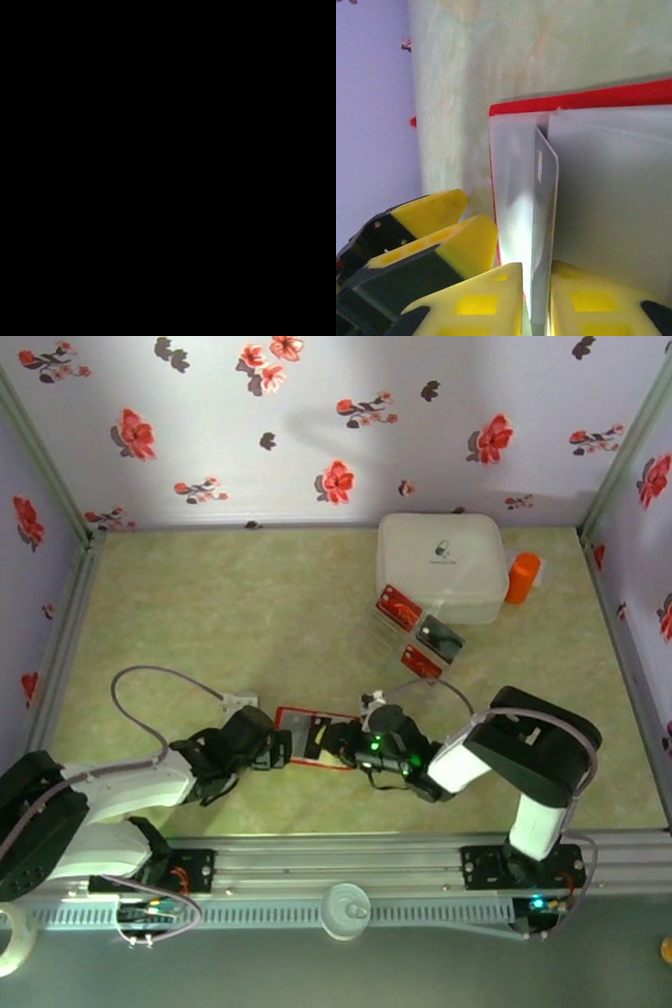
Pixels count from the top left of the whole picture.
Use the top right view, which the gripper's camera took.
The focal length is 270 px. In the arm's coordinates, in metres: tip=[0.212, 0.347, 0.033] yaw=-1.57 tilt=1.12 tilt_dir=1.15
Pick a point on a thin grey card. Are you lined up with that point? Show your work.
Thin grey card: pixel (546, 203)
Spot straight below the gripper: (587, 261)
Gap right in the picture ≈ -0.024 m
Gap up in the picture ≈ 0.019 m
Picture right, in the arm's axes = (cos(yaw), sin(yaw)) = (cos(-1.57), sin(-1.57)) = (0.001, -1.000)
Picture up, in the arm's axes = (-sin(yaw), cos(yaw)) = (1.000, 0.001)
Move = gap right × picture right + gap up × picture up = -0.024 × (0.001, -1.000) + 0.019 × (1.000, 0.001) = (0.019, 0.024) m
Goal = tip + move = (0.212, 0.347) + (0.019, 0.024) = (0.231, 0.371) m
Length of the move = √(0.019² + 0.024²) = 0.031 m
Lined up (within 0.02 m)? 0.031 ≥ 0.02, so no
